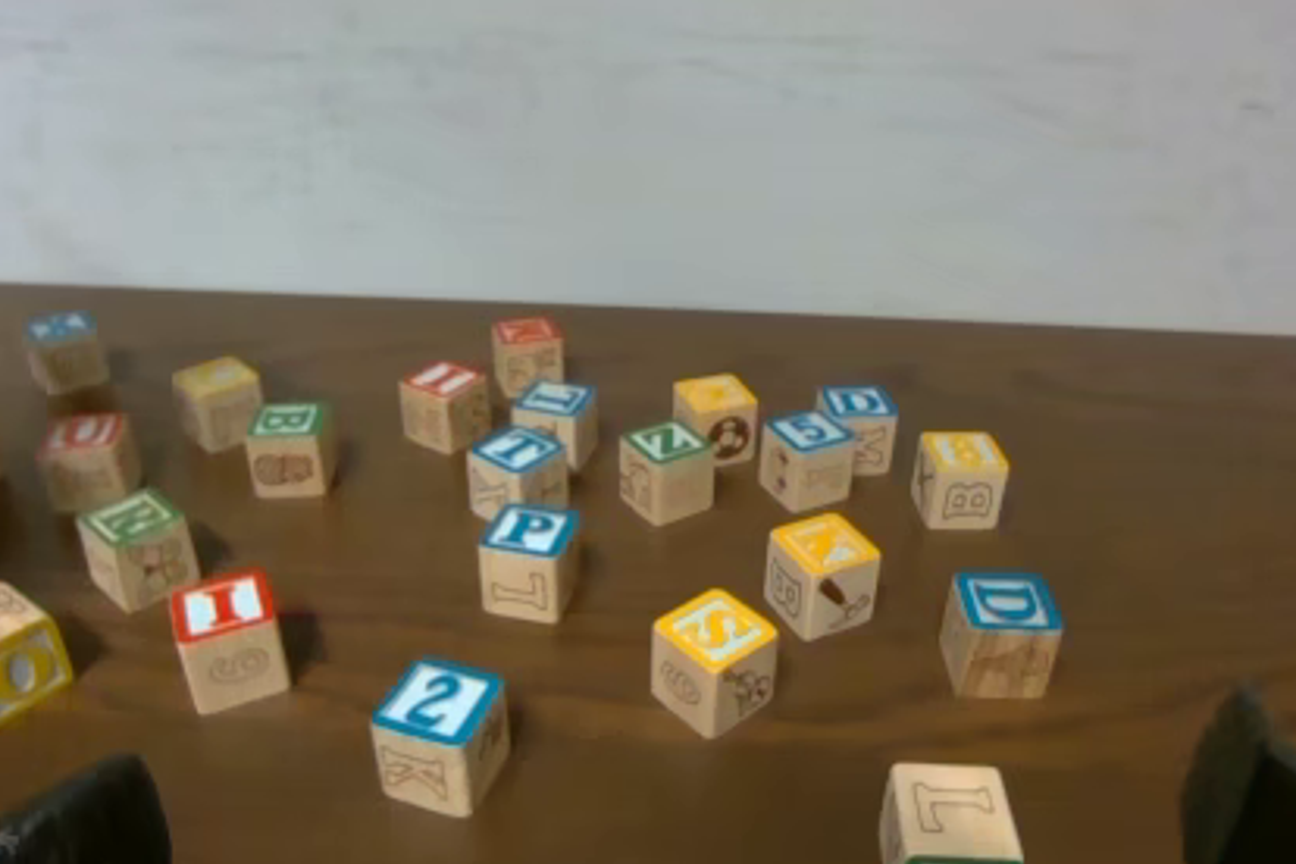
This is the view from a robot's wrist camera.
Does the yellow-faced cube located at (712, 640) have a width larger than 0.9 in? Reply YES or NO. YES
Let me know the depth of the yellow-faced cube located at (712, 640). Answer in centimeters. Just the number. 31.2
